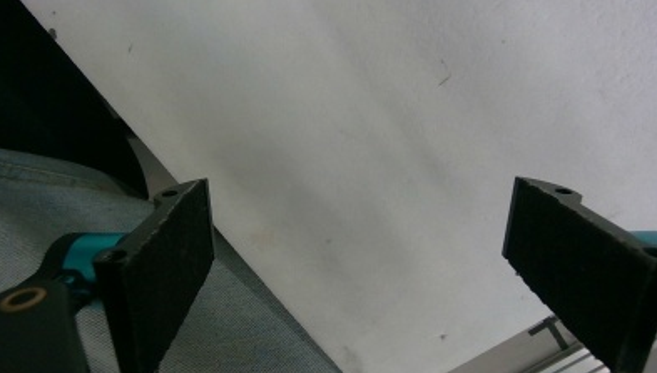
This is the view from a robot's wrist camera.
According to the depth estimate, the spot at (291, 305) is 0.152 meters from the camera.
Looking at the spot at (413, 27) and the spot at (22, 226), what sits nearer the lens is the spot at (413, 27).
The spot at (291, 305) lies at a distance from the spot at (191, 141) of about 0.078 meters.
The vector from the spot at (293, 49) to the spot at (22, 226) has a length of 0.137 meters.
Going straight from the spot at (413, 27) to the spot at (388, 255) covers 0.086 meters.
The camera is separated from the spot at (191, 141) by 0.135 meters.
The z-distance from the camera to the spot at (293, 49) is 0.128 meters.
